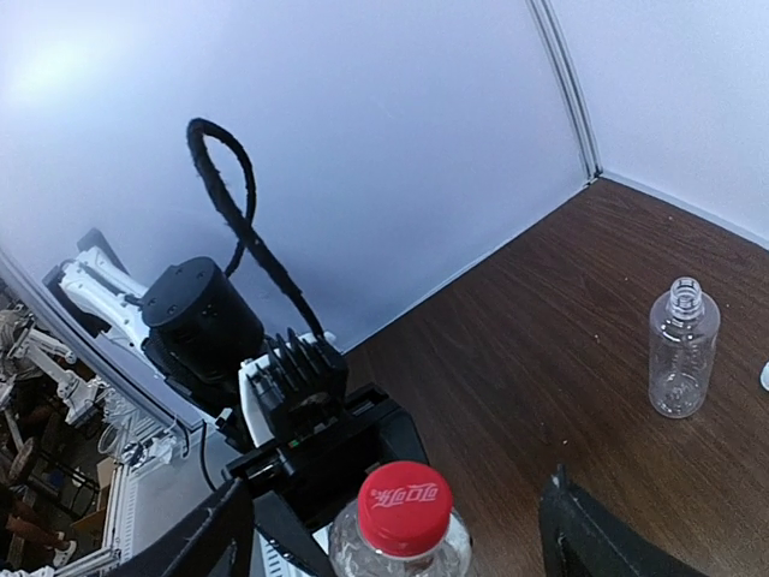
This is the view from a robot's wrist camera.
**Question:** If a box is put right beside the red cap located at [404, 498] on its right-hand side in the picture, is it horizontally closer to the bottle located at [685, 317] than the red cap located at [404, 498] is?
Options: yes | no
**Answer:** yes

**Question:** To swap the places of the red cap located at [404, 498] and the bottle located at [685, 317], which way in the image must the red cap located at [404, 498] move, left or right?
Options: left | right
**Answer:** right

